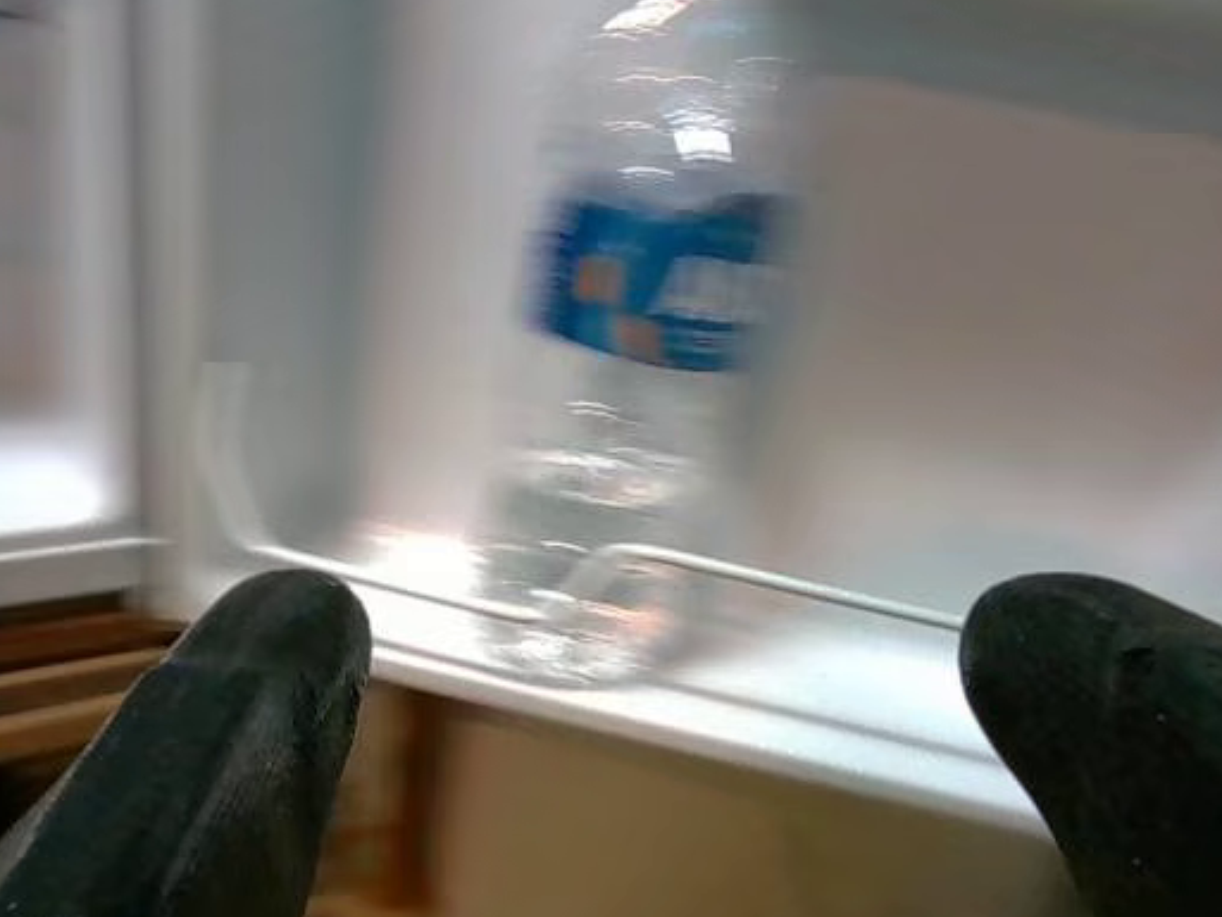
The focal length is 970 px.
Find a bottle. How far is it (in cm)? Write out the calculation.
Pixel: (653, 272)
Edge pixels: (531, 308), (746, 348)
Size in pixels = √((746 − 531)² + (348 − 308)²) = 219 px
Physical size ≈ 5.5 cm
Depth = focal length × physical size ÷ size in pixels = 970 × 5.5 ÷ 219 = 24.4 cm
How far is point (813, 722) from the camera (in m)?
0.24
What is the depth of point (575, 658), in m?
0.25
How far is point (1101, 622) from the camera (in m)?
0.08
